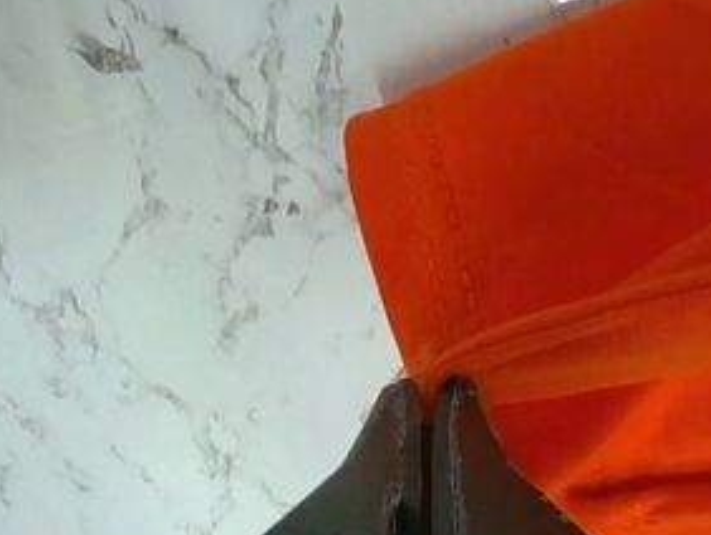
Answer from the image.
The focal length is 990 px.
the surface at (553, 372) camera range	16 cm.
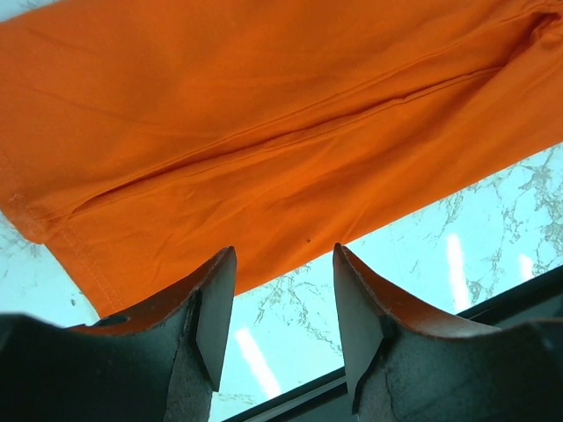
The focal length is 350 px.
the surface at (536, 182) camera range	31 cm.
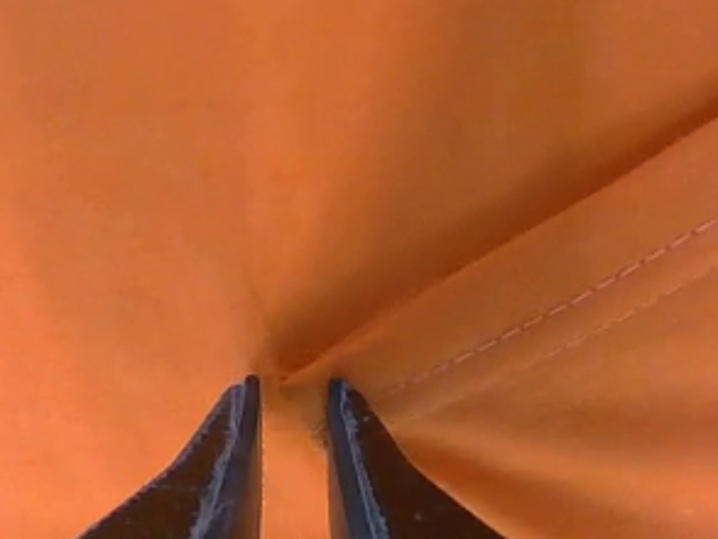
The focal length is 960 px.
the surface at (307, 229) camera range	14 cm.
